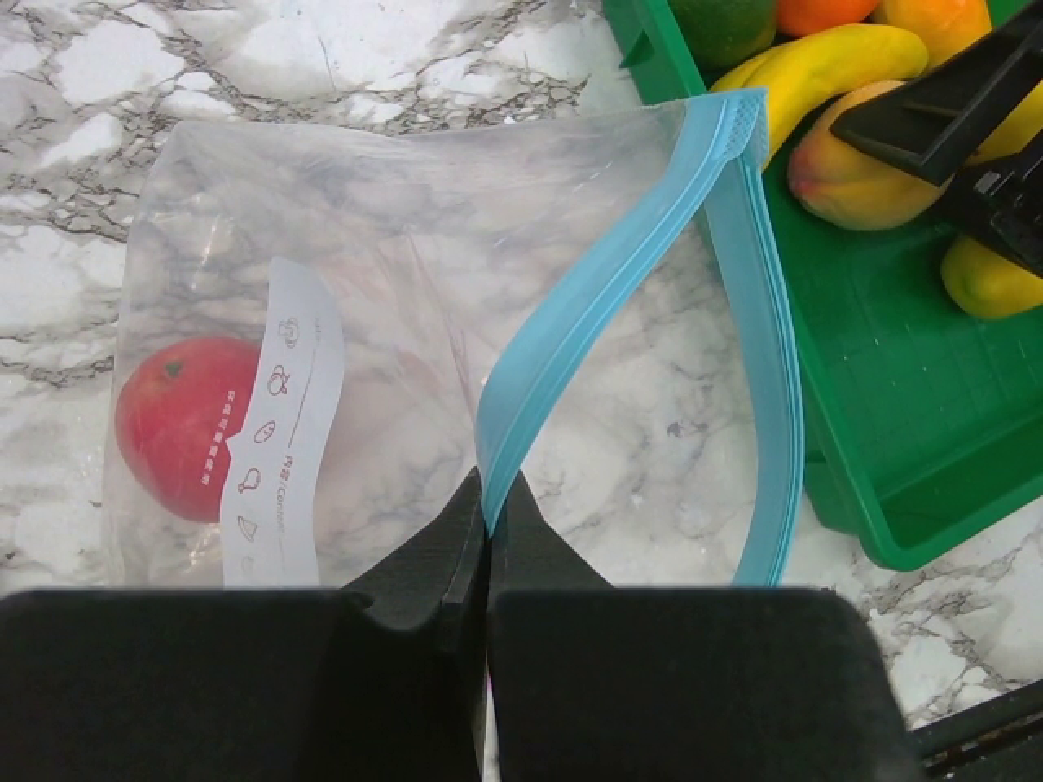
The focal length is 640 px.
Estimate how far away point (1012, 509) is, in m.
0.341
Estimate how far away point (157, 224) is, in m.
0.315
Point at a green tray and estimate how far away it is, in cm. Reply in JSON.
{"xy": [921, 391], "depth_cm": 39.7}
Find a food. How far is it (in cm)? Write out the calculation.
Location: (183, 399)
Edge pixels: (156, 501), (199, 337)
Span in pixels = sqrt((199 - 156)^2 + (501 - 337)^2) = 170 px
Real span: about 6.9 cm
Distance from the camera = focal length * real span / span in pixels = 640 * 6.9 / 170 = 26.0 cm
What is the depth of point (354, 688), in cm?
4.0
